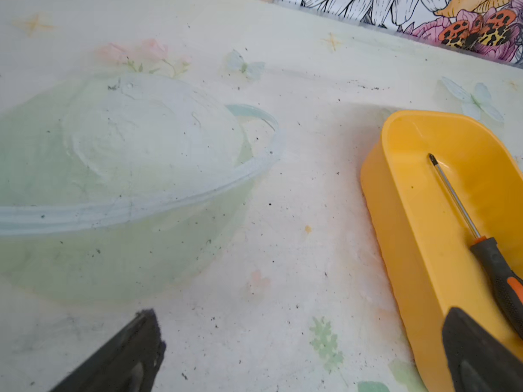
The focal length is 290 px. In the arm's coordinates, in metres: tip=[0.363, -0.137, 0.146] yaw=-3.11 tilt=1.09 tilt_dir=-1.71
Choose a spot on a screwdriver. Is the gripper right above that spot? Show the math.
Screwdriver: pixel (503, 275)
Spot straight below the gripper: (239, 354)
Offset right in the image ~ 0.253 m
Offset up in the image ~ 0.064 m
Image right, in the arm's axes = (cos(yaw), sin(yaw)) = (cos(-3.11), sin(-3.11)) = (-1.000, -0.032)
Image up, in the arm's axes = (-sin(yaw), cos(yaw)) = (0.032, -1.000)
Move = offset right * image right + offset up * image up = 0.253 * (-1.000, -0.032) + 0.064 * (0.032, -1.000) = (-0.251, -0.072) m
New position = tip + move = (0.363, -0.137) + (-0.251, -0.072) = (0.112, -0.209) m
Length of the move = sqrt((-0.251)**2 + (-0.072)**2) = 0.261 m
Lined up (within 0.02 m)? 0.261 >= 0.02, so no
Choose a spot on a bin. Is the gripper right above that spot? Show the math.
Bin: pixel (404, 227)
Spot straight below the gripper: (239, 354)
Offset right in the image ~ 0.115 m
Offset up in the image ~ 0.080 m
Image right, in the arm's axes = (cos(yaw), sin(yaw)) = (cos(-3.11), sin(-3.11)) = (-1.000, -0.032)
Image up, in the arm's axes = (-sin(yaw), cos(yaw)) = (0.032, -1.000)
Move = offset right * image right + offset up * image up = 0.115 * (-1.000, -0.032) + 0.080 * (0.032, -1.000) = (-0.112, -0.084) m
New position = tip + move = (0.363, -0.137) + (-0.112, -0.084) = (0.251, -0.221) m
Length of the move = sqrt((-0.112)**2 + (-0.084)**2) = 0.140 m
Lined up (within 0.02 m)? 0.140 >= 0.02, so no
